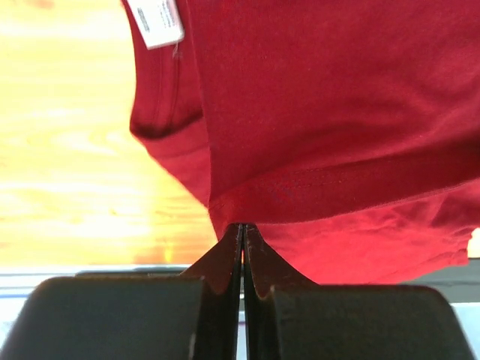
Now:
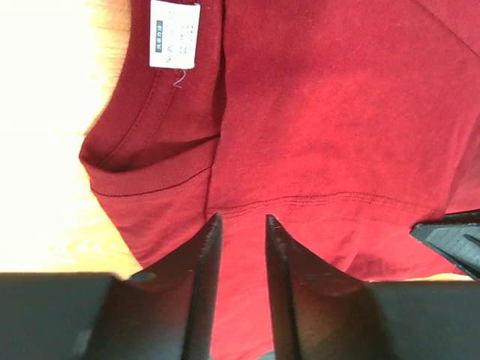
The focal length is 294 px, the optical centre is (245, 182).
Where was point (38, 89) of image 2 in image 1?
out of view
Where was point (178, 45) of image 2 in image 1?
moved
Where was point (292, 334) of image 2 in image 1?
on the gripper
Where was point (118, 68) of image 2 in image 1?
out of view
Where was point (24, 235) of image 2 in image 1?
[112, 119]
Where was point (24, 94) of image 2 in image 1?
out of view
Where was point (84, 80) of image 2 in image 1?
out of view
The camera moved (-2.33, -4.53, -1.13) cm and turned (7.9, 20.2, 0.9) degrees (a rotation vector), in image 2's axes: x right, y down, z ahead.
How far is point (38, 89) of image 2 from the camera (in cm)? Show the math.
In image 1: out of view, so can't triangulate
Estimated depth ≈ 12.3 cm
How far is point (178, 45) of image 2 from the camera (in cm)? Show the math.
In image 1: it moved, so can't triangulate
Estimated depth ≈ 12.2 cm
